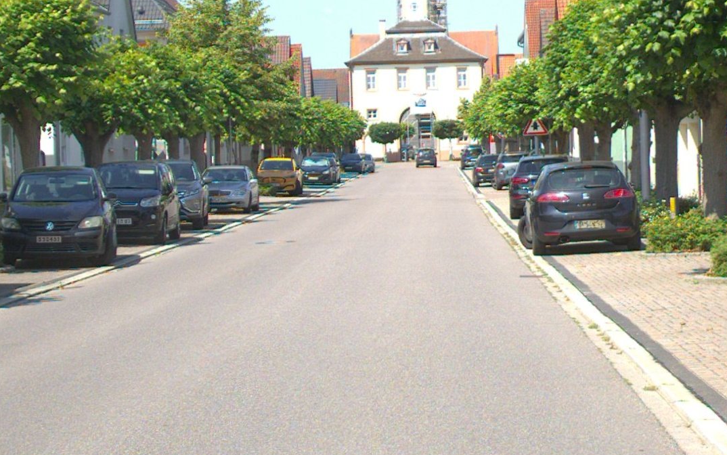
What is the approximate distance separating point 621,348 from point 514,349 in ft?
2.87

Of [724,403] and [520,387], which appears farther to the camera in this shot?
[520,387]

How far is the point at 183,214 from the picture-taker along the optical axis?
45903 millimetres

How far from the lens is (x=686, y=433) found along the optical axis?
12965 mm

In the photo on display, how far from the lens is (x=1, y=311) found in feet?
85.2

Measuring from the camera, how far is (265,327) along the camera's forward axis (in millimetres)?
20861

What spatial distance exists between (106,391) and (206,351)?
9.30 ft

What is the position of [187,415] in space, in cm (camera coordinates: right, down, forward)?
(-105, 112, 1395)

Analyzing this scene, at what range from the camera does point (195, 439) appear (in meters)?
12.8

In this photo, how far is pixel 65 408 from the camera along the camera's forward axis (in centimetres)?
1484

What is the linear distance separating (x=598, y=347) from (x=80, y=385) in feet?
15.1

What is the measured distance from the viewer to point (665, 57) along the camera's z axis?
2766 cm

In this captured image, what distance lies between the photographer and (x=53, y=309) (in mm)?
25846

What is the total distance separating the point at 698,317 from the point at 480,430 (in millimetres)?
8339

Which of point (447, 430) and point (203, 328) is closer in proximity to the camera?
point (447, 430)

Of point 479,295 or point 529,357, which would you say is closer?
point 529,357

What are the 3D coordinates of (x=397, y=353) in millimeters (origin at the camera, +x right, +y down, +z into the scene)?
(269, 984, 18227)

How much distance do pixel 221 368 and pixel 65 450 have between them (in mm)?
4820

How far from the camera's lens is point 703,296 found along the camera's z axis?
24.2 m

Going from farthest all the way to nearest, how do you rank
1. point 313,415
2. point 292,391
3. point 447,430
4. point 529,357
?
point 529,357 → point 292,391 → point 313,415 → point 447,430

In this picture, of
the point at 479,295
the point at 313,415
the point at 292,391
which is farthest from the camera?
the point at 479,295

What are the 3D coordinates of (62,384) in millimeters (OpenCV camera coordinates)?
(-2112, 1095, 16404)

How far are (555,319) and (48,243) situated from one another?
52.2 feet
